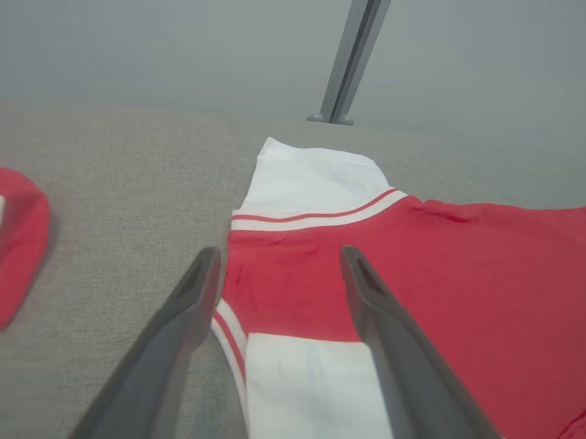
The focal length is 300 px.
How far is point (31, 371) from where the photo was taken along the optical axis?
0.436ft

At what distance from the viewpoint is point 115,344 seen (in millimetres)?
149

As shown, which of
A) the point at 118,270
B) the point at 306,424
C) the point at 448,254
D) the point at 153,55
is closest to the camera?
the point at 306,424

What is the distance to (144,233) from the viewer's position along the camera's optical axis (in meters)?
0.200

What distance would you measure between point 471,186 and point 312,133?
0.616 feet

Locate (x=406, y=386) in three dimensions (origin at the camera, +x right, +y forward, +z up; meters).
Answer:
(0.024, 0.060, -0.035)

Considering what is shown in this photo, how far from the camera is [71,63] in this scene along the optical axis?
50.7cm

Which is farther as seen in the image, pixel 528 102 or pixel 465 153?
pixel 528 102

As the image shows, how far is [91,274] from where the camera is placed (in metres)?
0.172

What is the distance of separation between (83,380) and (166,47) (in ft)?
1.811

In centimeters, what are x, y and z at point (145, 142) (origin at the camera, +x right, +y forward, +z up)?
(-13.6, 27.6, 7.1)

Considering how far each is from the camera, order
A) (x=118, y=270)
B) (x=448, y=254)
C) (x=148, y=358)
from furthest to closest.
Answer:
(x=448, y=254), (x=118, y=270), (x=148, y=358)

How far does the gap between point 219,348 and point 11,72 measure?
651 millimetres

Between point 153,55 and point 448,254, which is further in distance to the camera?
point 153,55

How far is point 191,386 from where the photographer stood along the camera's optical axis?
14.4cm

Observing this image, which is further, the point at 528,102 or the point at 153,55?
the point at 528,102

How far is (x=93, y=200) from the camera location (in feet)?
0.695

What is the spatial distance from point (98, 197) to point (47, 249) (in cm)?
5.1

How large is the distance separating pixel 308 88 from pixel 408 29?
0.212m

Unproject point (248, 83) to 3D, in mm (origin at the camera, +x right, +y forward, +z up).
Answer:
(-86, 589, 264)

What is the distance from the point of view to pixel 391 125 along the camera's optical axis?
71.8 centimetres

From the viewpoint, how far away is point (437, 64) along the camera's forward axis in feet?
2.060

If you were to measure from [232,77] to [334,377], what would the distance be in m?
0.567
